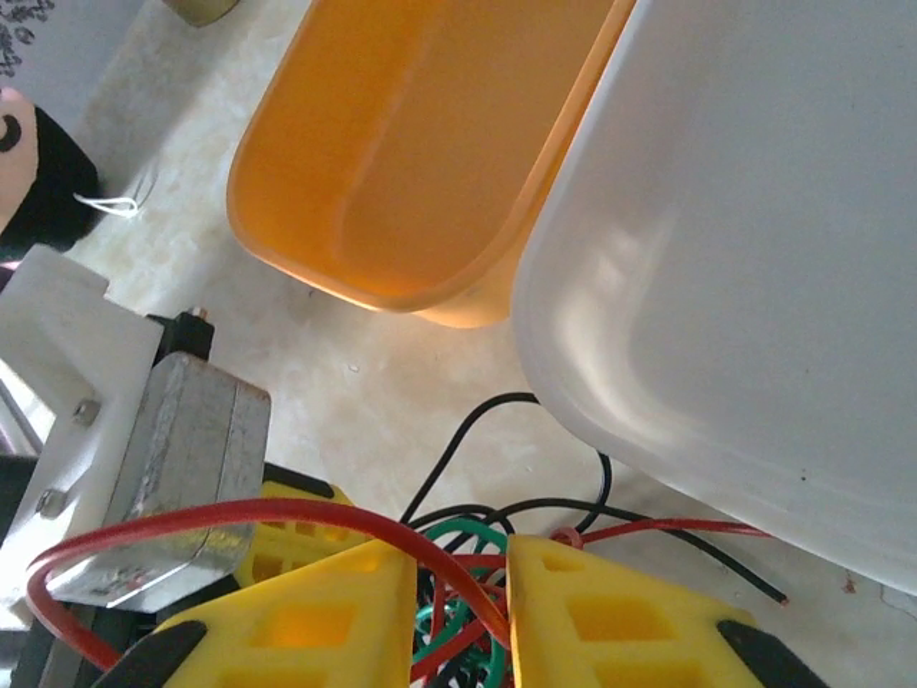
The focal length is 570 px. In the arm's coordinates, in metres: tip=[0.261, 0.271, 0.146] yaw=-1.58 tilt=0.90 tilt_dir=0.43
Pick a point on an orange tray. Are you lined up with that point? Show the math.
Orange tray: at (416, 158)
Going straight down, the gripper lands at: (462, 563)
Gap right in the picture ≈ -0.090 m
Gap up in the picture ≈ 0.197 m
Picture right, in the arm's axes = (cos(yaw), sin(yaw)) = (cos(-1.58), sin(-1.58)) = (-0.009, -1.000)
Picture up, in the arm's axes = (-sin(yaw), cos(yaw)) = (1.000, -0.009)
Move = gap right × picture right + gap up × picture up = -0.090 × (-0.009, -1.000) + 0.197 × (1.000, -0.009) = (0.198, 0.088) m
Goal = tip + move = (0.261, 0.271) + (0.198, 0.088) = (0.459, 0.359) m
Distance to move = √(0.198² + 0.088²) = 0.217 m
Lined up (within 0.02 m)? 0.217 ≥ 0.02, so no
